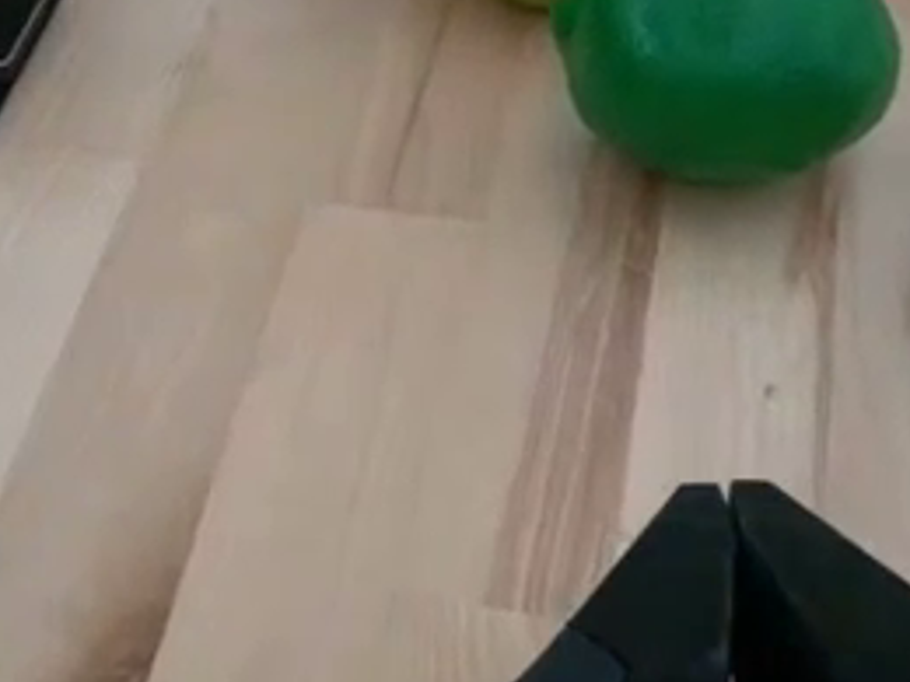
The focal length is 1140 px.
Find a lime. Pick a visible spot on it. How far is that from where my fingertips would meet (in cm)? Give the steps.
Where the fingertips would meet: at (720, 524), depth: about 10.9 cm
Lime: at (726, 26), depth: about 26.2 cm
Forward = object depth - fingertip depth = 26.2 - 10.9 = 15.3 cm
Right of the fingertips: about 1.6 cm
Down from the fingertips: about -8.9 cm
Straight-line distance = sqrt(forward^2 + right^2 + down^2) = sqrt(15.3^2 + 1.6^2 + (-8.9)^2) = 17.8 cm
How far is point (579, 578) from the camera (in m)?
0.252
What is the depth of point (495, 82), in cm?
32.2
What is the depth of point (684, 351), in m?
0.283
